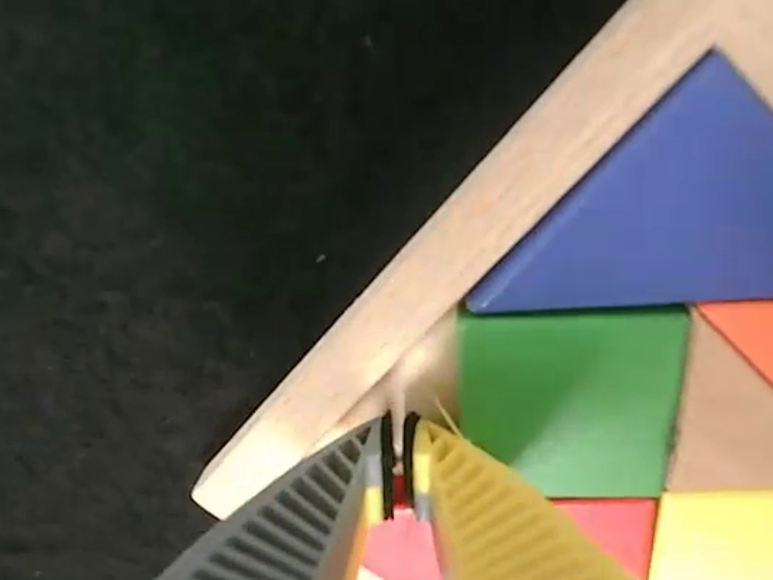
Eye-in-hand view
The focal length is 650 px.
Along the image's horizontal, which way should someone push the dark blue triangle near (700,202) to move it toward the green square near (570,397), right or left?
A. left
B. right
A
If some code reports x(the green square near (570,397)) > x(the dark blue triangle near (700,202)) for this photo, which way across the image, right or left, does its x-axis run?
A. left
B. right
A
